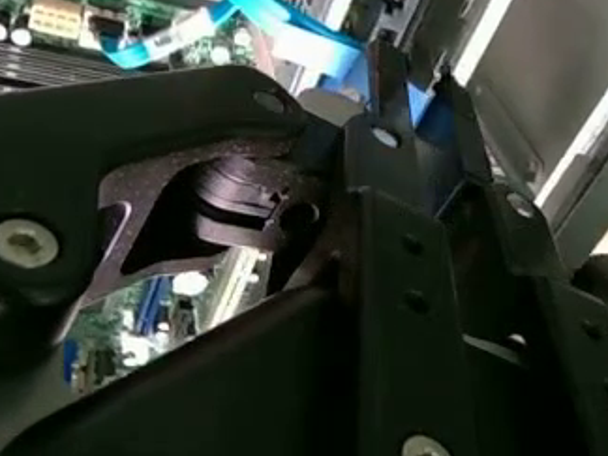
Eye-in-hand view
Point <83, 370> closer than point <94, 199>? no
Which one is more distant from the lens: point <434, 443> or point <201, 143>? point <201, 143>
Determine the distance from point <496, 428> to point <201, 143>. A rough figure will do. 5 centimeters
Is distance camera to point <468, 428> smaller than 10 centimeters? yes
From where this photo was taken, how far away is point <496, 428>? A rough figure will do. 8 centimeters
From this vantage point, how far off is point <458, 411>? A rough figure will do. 7 centimeters
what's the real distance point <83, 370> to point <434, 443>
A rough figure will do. 42 centimeters
